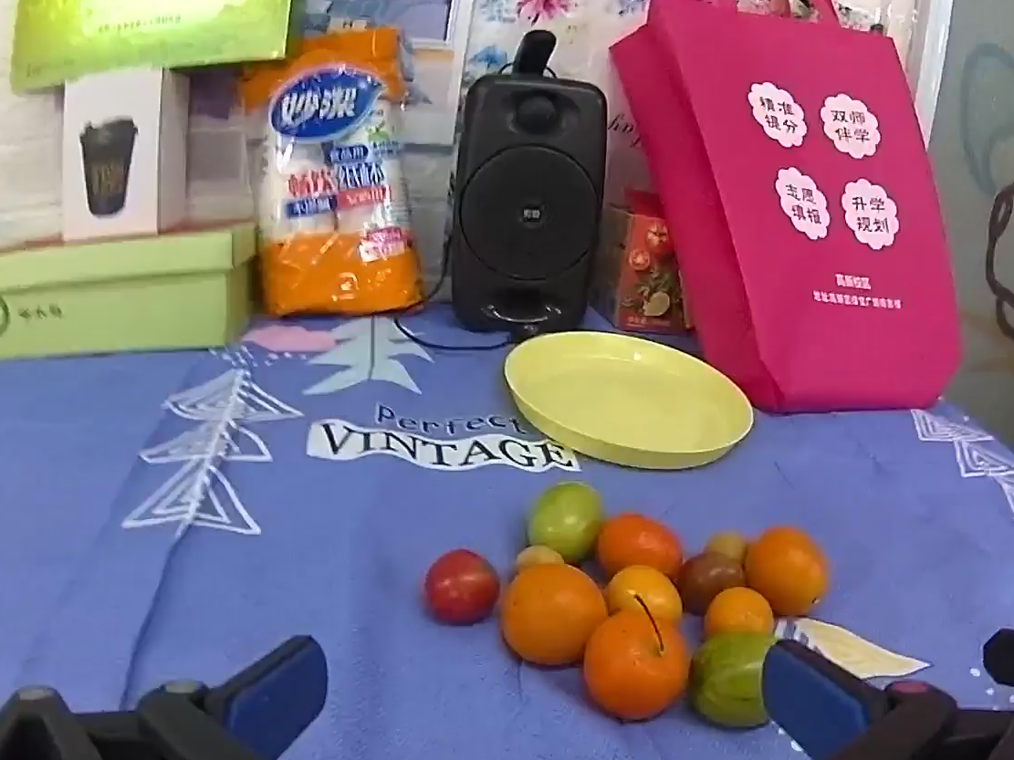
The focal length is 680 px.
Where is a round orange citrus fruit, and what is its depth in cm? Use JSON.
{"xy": [554, 609], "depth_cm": 28.2}
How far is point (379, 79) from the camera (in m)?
0.561
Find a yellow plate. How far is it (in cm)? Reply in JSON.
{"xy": [620, 399], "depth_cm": 53.0}
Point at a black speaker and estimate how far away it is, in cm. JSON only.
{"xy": [534, 135], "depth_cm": 55.1}
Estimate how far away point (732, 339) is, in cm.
56.0
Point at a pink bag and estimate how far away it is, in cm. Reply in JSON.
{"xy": [778, 130], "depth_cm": 53.9}
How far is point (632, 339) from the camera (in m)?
0.596
